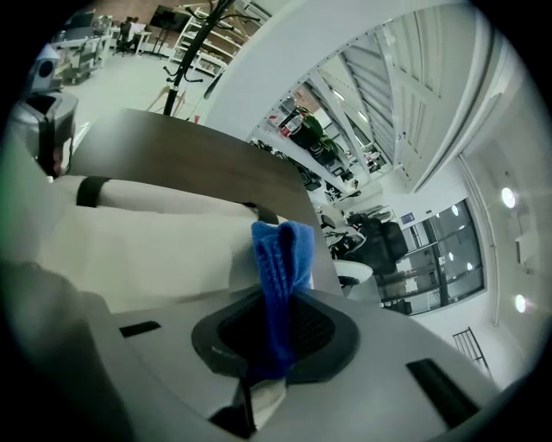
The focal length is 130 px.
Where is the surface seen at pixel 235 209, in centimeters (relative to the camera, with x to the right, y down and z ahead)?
(-4.8, -1.3, 13.7)

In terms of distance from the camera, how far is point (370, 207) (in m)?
4.321

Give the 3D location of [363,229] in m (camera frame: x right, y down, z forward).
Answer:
(0.708, 0.068, 0.982)

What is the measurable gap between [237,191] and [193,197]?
0.231 m

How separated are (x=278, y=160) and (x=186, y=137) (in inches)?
15.01

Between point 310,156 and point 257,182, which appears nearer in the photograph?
point 257,182

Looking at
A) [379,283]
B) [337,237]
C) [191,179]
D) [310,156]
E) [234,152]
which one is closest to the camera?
[191,179]

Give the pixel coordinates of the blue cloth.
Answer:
[280, 260]

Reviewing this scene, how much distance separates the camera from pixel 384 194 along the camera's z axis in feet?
13.094

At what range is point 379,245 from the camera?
951 mm

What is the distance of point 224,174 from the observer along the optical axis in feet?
1.060

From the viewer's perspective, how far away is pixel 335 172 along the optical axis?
147.7 cm

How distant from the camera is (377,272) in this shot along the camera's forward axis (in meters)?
0.910

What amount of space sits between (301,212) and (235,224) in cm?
42.9

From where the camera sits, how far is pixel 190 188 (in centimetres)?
24.4

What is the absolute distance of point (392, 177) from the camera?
148.55 inches

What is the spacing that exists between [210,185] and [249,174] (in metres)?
0.145

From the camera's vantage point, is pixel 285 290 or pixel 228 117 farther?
pixel 228 117
